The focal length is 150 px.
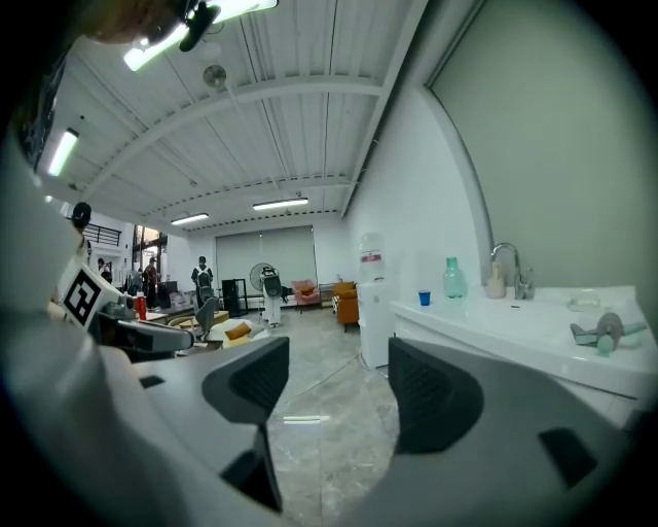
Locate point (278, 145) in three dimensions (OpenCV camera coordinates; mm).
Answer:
(-851, -1750, 1952)

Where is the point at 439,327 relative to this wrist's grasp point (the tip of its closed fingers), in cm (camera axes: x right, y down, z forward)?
(38.0, 18.3, 36.0)

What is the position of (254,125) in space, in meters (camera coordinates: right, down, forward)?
(-1.031, -1.759, 1.486)

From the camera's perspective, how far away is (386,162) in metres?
1.73

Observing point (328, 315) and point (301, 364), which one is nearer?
point (301, 364)

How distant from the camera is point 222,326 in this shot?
1.88 m

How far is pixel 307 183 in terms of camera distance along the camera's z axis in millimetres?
2922

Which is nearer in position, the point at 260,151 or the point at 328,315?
the point at 260,151

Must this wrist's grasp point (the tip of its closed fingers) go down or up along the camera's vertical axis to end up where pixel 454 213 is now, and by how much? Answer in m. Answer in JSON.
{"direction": "up", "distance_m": 0.372}

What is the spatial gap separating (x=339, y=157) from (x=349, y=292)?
2.32 m

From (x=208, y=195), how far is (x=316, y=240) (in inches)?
116.57

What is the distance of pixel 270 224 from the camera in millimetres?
4354

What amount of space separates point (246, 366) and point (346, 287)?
3.95 metres

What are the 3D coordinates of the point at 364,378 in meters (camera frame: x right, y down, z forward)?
(0.275, 1.071, 1.217)

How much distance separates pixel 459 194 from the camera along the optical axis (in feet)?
2.60

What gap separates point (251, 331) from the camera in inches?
80.41

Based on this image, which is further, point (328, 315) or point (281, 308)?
point (281, 308)

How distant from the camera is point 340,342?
205.2cm

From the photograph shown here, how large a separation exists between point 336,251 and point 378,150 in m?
2.91

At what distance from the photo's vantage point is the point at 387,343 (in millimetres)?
1358

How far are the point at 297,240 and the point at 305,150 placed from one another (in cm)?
257.9

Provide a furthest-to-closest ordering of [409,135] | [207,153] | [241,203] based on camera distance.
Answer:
1. [241,203]
2. [207,153]
3. [409,135]

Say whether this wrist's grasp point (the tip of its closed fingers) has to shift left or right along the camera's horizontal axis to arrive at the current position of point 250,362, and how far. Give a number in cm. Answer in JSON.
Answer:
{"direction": "left", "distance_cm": 2.8}

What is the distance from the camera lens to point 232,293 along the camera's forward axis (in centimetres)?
379.0

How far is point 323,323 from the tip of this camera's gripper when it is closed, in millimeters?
3066

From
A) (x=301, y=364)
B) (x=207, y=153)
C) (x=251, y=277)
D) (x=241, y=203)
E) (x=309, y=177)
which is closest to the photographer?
(x=301, y=364)

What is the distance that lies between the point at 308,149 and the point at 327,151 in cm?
30.7
